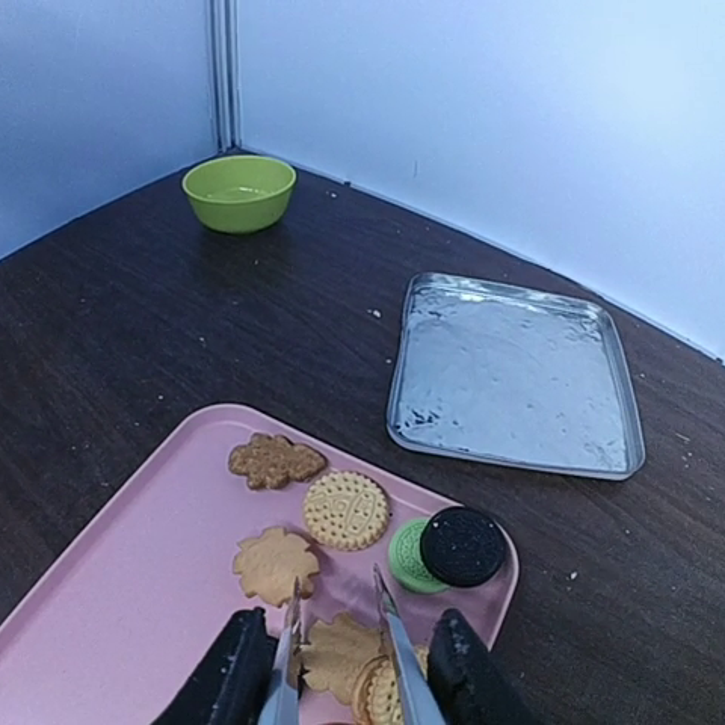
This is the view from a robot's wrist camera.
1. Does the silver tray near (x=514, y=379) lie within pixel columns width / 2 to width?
Yes
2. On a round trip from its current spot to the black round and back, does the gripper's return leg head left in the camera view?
Yes
